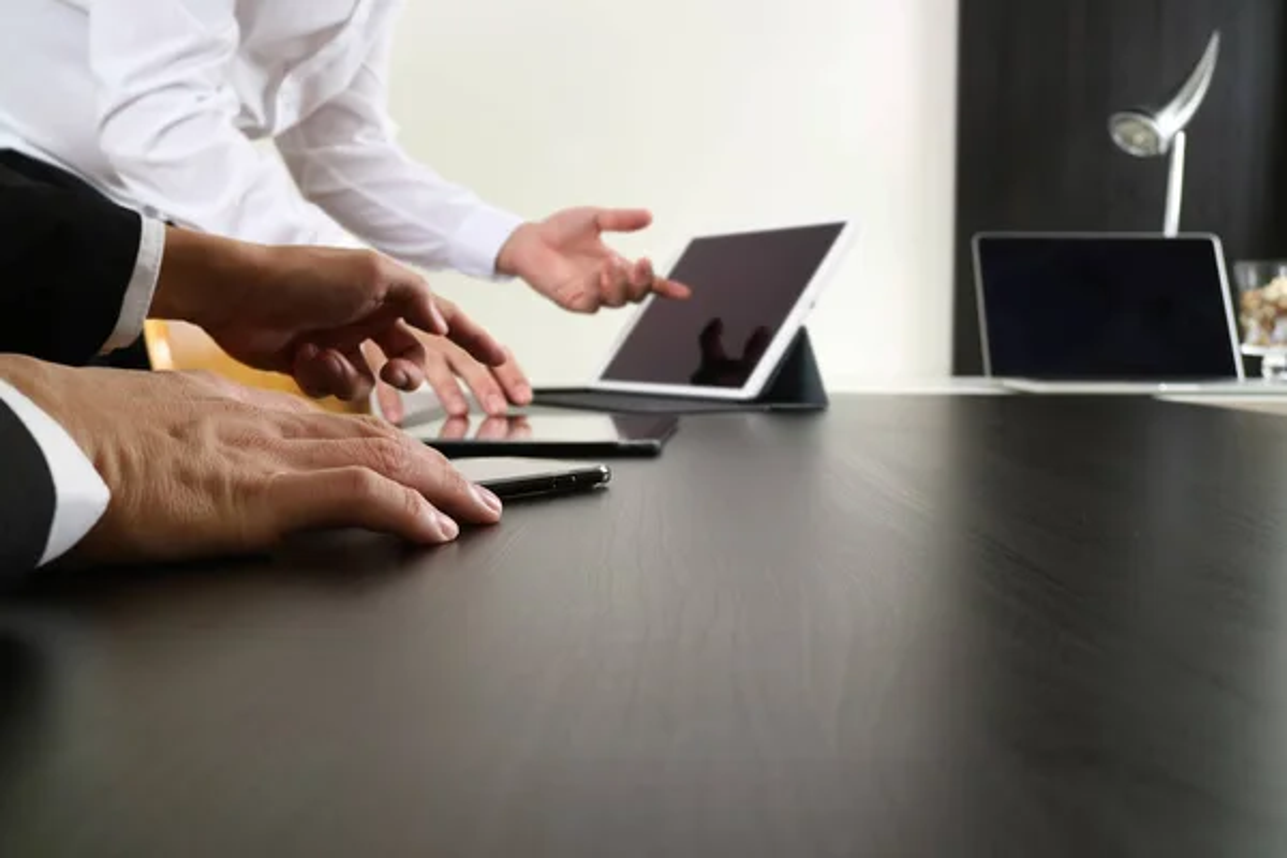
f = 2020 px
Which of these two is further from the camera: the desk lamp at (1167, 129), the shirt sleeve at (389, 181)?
I think the desk lamp.
